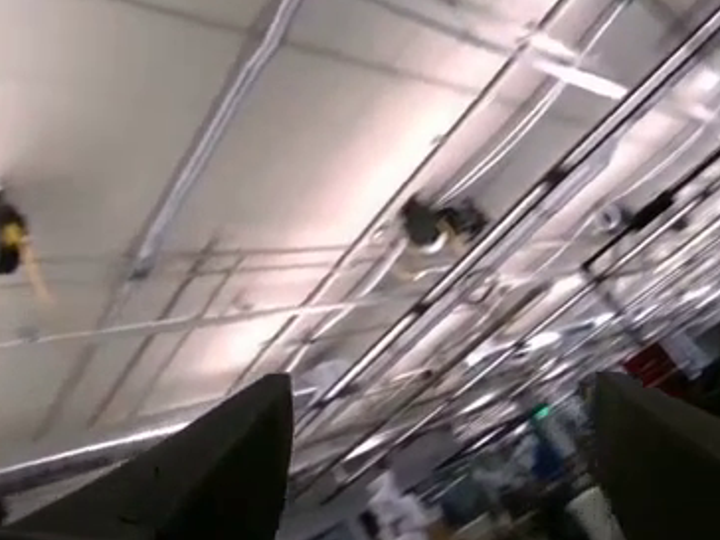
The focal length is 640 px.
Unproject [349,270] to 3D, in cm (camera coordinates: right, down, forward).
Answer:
(-6.3, 0.2, 397.0)

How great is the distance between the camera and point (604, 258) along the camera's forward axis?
354.7cm

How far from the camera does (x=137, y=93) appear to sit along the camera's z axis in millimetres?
2252

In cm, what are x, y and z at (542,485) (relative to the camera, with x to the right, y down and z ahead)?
(142.5, 167.5, 489.4)

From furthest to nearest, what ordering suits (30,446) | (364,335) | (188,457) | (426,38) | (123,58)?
(364,335) → (30,446) → (426,38) → (123,58) → (188,457)

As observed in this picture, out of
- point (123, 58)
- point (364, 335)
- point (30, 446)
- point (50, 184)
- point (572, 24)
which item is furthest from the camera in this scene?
point (364, 335)

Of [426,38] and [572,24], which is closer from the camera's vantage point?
[426,38]

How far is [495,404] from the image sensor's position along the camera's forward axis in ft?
17.169

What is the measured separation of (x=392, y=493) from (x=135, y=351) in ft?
5.500

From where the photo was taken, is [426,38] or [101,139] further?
[426,38]

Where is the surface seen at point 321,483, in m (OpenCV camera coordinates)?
(-0.308, 1.736, 5.168)

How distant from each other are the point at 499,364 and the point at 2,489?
11.826 feet

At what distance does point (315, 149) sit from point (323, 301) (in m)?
1.400

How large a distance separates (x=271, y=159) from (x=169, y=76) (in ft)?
2.251

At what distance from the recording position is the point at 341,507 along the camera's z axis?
504.0 centimetres

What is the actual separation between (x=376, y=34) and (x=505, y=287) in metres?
2.486

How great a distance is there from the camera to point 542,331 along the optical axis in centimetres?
511.7

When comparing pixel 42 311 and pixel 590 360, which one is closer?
pixel 42 311

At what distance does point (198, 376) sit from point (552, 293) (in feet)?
8.825

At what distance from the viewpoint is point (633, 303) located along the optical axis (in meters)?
4.374

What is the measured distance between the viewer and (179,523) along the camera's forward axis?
6.1 cm

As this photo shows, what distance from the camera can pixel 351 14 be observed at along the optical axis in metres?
2.419

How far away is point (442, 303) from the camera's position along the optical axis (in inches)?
172.12
